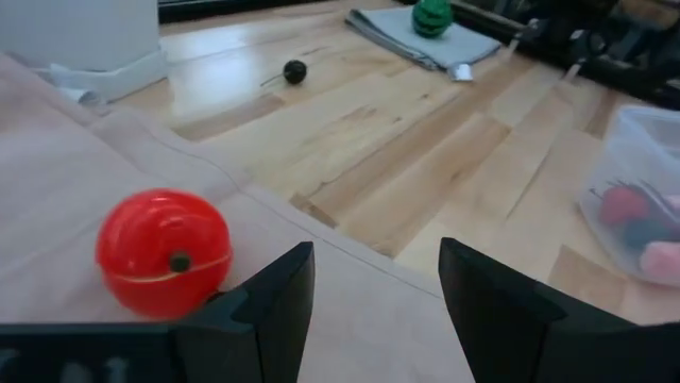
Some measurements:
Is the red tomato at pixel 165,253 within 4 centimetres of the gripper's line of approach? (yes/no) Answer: No.
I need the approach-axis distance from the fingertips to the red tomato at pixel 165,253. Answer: The red tomato at pixel 165,253: 3.0 centimetres.
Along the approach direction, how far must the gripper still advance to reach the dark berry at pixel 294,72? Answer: Close to 28.4 centimetres.
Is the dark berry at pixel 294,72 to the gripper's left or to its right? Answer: Easy: left.
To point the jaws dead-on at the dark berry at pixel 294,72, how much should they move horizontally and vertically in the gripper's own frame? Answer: Move 6.2 centimetres to the left and 5.3 centimetres up.
